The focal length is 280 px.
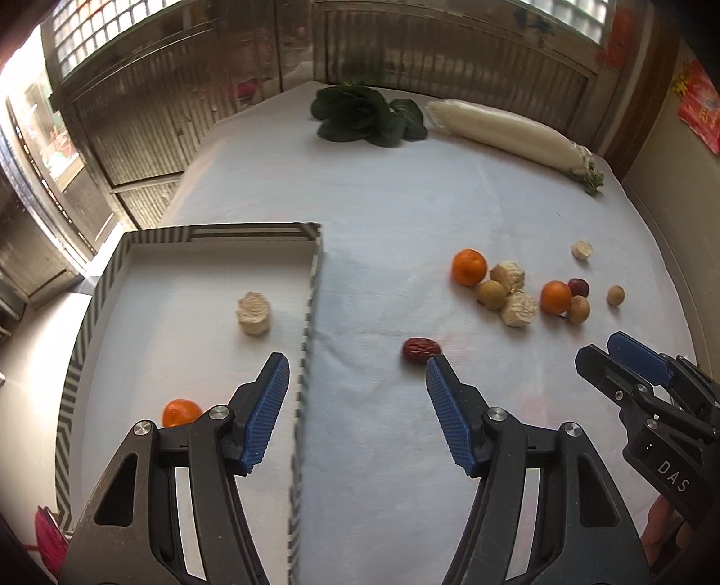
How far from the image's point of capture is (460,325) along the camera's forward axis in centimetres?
21.4

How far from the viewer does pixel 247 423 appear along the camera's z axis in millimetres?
73

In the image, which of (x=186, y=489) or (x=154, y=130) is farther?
(x=154, y=130)

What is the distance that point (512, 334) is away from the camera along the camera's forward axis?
0.21 meters

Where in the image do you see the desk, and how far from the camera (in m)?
(405, 216), 0.274 m

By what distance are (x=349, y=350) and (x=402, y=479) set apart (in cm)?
10.2

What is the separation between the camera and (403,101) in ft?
1.15

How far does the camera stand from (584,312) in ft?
0.65

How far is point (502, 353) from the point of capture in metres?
0.20

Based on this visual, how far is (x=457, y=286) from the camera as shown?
23.3 cm

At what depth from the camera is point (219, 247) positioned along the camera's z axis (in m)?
0.23

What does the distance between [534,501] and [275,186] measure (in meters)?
0.40

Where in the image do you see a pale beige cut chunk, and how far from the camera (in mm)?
[253, 313], 193 mm

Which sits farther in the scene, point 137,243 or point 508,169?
point 508,169

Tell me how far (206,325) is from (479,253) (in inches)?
9.40

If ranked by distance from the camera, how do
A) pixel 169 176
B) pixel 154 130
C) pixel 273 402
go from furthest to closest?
pixel 169 176
pixel 154 130
pixel 273 402

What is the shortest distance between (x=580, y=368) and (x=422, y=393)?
0.11 m

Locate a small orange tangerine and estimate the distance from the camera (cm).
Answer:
[181,412], 14.4 cm

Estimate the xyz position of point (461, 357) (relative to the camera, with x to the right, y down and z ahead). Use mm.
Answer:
(80, 49, 200)

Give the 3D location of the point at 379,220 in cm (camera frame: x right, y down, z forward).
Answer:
(2.3, -7.3, 27.0)
